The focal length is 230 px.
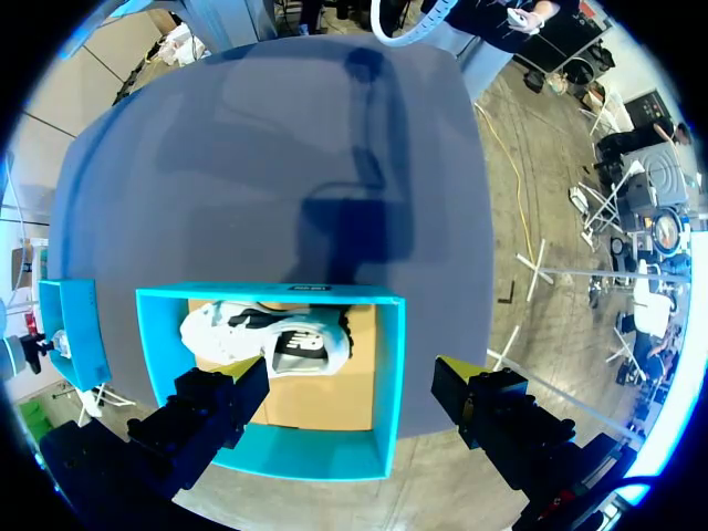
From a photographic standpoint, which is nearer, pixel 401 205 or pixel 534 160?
pixel 401 205

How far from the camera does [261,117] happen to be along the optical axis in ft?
1.218

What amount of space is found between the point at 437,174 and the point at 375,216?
0.151 m

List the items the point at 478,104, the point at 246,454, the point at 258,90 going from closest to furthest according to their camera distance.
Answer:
1. the point at 246,454
2. the point at 258,90
3. the point at 478,104

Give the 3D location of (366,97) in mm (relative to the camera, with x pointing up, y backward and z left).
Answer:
(353, -383, -30)

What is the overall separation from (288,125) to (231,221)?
21.3cm

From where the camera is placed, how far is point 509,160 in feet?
4.010

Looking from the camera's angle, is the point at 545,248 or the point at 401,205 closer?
the point at 401,205

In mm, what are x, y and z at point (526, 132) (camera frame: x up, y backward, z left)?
(1107, -1230, -1389)

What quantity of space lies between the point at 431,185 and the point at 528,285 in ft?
4.516

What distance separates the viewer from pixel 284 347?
33.1cm

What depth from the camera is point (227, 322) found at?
0.307 metres

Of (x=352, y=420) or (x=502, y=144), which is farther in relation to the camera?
(x=502, y=144)

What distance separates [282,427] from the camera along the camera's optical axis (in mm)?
378

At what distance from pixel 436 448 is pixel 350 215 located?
1.781 m

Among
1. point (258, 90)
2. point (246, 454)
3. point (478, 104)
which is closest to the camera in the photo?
point (246, 454)

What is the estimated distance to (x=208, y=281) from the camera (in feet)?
1.220

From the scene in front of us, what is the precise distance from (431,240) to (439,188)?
10.2 centimetres

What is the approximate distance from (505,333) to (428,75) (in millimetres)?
1473

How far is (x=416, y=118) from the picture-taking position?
1.282 feet

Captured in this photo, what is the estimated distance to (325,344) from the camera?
281 millimetres

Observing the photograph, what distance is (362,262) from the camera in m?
0.390

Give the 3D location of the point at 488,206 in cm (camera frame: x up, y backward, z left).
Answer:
(13.0, -40.4, -27.6)
